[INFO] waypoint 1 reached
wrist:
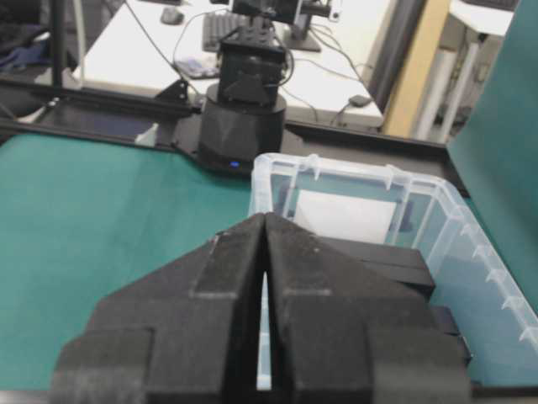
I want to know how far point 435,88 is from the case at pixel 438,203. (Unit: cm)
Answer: about 205.0 cm
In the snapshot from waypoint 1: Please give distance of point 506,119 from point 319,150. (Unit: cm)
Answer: about 28.7 cm
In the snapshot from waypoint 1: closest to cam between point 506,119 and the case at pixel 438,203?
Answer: the case at pixel 438,203
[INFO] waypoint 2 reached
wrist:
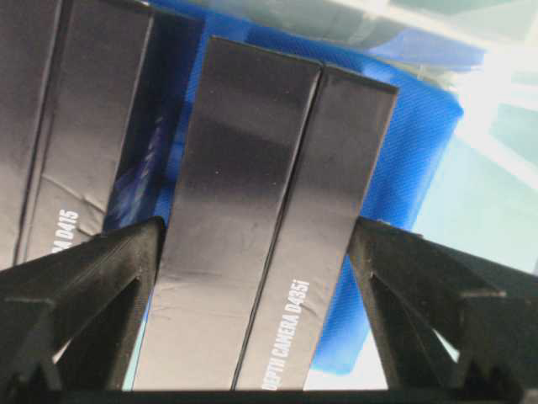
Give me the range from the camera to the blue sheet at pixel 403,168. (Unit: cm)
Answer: about 23.0 cm
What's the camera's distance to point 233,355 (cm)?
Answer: about 16.0 cm
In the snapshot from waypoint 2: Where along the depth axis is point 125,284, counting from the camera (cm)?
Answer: about 12.4 cm
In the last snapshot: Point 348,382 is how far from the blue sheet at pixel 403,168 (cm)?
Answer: about 10.9 cm
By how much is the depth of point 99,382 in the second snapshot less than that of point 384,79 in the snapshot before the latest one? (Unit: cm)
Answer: 191.4 cm
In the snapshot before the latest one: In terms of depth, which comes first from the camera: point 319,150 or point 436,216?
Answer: point 436,216
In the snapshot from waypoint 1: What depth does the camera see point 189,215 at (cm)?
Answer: about 68.3 cm
